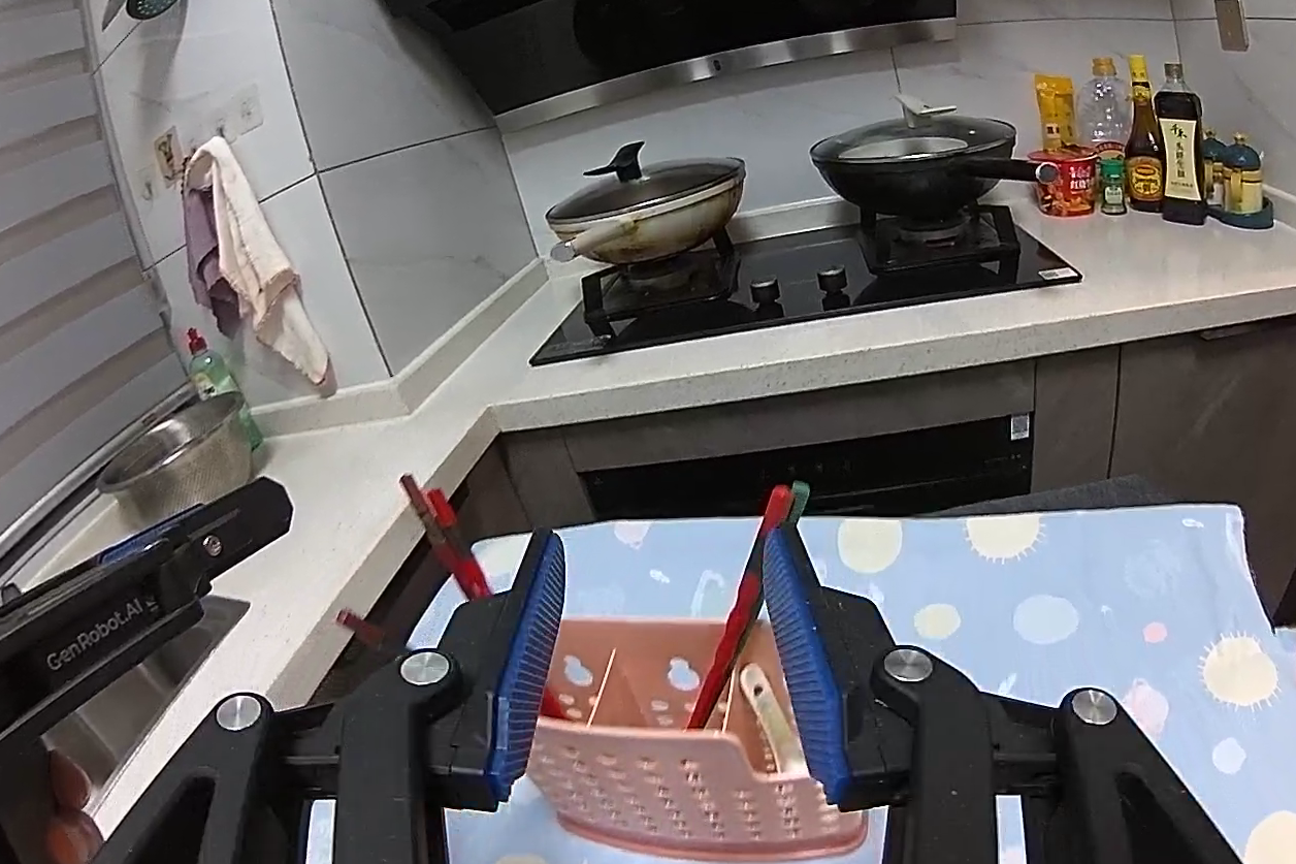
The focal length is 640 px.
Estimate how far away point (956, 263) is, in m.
0.83
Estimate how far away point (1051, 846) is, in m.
0.05
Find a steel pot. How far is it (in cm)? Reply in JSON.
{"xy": [650, 214], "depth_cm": 86.3}
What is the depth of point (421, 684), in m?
0.07
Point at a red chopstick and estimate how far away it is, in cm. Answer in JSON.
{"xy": [737, 633], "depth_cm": 25.9}
